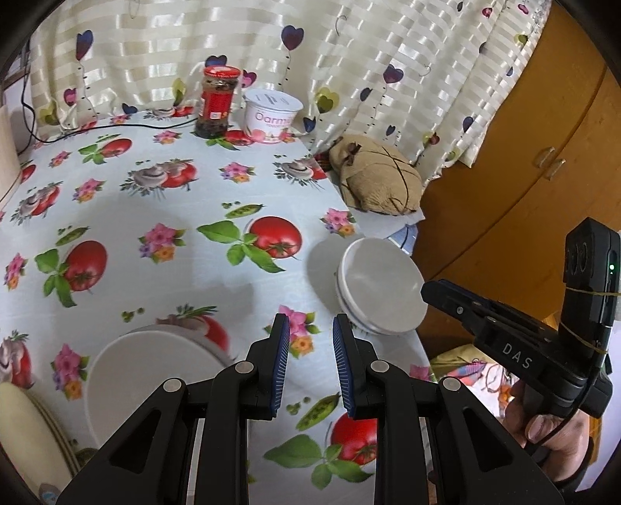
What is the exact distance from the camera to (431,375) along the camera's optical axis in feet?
0.835

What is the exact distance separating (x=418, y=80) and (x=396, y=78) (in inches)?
3.86

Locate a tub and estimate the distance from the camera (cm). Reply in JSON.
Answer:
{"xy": [272, 117], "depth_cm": 36.7}

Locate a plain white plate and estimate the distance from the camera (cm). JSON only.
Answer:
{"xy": [155, 373], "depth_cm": 11.4}

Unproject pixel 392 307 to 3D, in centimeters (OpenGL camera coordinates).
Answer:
(9.9, -5.5, -26.8)

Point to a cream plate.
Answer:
(23, 427)

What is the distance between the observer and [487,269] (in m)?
0.720

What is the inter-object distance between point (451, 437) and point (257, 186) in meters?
0.355

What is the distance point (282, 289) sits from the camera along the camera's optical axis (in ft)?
0.849

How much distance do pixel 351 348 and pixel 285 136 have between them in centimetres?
47.6

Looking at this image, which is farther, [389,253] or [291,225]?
[291,225]

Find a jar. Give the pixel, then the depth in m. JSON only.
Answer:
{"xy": [217, 101], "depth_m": 0.317}

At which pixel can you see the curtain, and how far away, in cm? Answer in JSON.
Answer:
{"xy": [349, 58], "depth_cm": 42.1}

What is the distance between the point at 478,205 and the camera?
2.305 ft

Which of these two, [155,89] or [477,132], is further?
[477,132]

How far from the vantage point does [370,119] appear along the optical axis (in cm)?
64.7

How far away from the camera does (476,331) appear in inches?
4.39

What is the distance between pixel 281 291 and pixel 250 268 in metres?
0.043

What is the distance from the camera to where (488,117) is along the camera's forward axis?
0.529m

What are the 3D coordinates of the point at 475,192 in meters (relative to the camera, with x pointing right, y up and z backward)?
(0.619, 0.253, -0.702)

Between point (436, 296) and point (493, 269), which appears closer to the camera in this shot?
point (436, 296)

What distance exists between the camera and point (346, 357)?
0.086 metres
